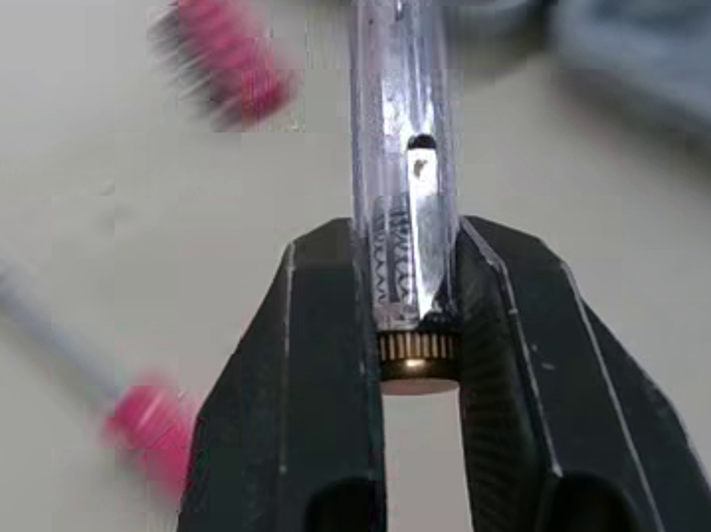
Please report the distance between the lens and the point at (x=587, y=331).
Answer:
Around 0.069 m.
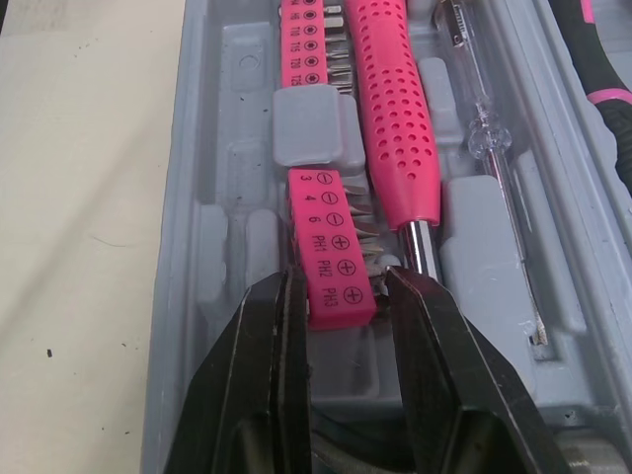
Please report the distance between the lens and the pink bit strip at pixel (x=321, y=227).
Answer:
Around 0.107 m.
